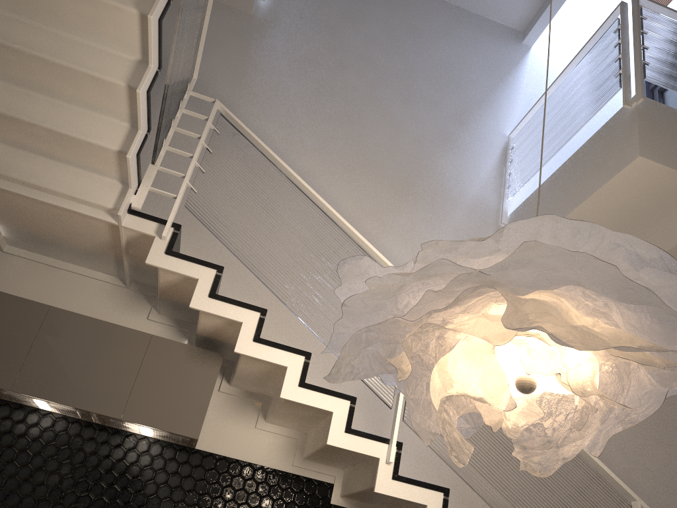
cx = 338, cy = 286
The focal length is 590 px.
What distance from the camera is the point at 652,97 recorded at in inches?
238

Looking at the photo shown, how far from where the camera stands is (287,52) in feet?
17.1

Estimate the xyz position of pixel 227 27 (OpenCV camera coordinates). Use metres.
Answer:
(-0.97, -2.27, 5.13)

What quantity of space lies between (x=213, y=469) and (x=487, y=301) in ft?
8.80

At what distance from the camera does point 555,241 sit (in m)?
1.21

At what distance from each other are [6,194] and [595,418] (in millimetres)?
3149

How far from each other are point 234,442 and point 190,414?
479 millimetres

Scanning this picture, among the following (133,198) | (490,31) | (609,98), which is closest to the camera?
(133,198)

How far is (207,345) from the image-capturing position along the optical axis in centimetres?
376

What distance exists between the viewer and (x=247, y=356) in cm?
326

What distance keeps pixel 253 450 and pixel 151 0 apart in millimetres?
2618

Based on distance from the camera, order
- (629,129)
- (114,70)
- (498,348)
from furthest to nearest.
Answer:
(629,129) > (114,70) > (498,348)

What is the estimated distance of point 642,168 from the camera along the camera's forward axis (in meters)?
3.59

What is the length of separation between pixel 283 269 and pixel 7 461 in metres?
1.93

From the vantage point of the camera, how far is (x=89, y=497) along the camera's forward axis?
340 cm

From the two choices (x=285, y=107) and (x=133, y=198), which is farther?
(x=285, y=107)

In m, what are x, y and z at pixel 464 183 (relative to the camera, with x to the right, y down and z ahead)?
(1.11, -0.90, 5.15)

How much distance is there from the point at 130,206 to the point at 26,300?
876mm

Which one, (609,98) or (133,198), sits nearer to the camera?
(133,198)

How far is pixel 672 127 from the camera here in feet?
12.2

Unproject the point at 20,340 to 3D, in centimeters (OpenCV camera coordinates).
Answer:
(-180, 31, 331)

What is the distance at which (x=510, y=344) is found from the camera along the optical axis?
150cm

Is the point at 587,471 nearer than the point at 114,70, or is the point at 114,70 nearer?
the point at 114,70
